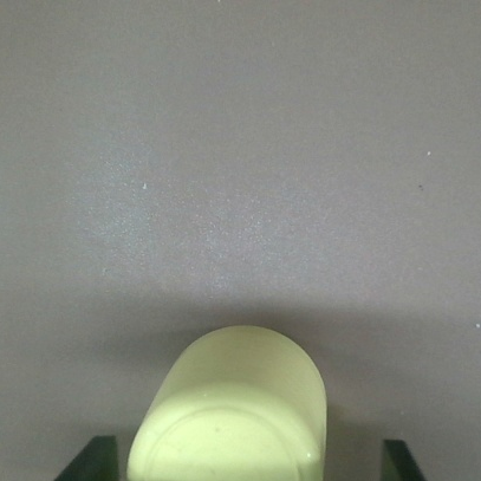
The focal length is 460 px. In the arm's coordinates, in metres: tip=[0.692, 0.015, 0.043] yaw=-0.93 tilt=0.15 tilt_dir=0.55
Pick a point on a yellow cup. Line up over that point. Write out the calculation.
Yellow cup: pixel (225, 475)
Spot straight below the gripper: (254, 451)
Offset right in the image ≈ -0.007 m
Offset up in the image ≈ 0.006 m, after correcting for the viewing angle (in raw pixels, the point is below the landing spot)
Image right, in the arm's axes = (cos(yaw), sin(yaw)) = (cos(-0.93), sin(-0.93)) = (0.598, -0.802)
Image up, in the arm's axes = (-sin(yaw), cos(yaw)) = (0.802, 0.598)
Move = offset right × image right + offset up × image up = -0.007 × (0.598, -0.802) + 0.006 × (0.802, 0.598) = (0.001, 0.009) m
Target = tip + move = (0.692, 0.015) + (0.001, 0.009) = (0.693, 0.024) m
Length of the move = √(0.001² + 0.009²) = 0.009 m
Lined up to begin with (within 0.02 m)? 0.009 < 0.02, so yes
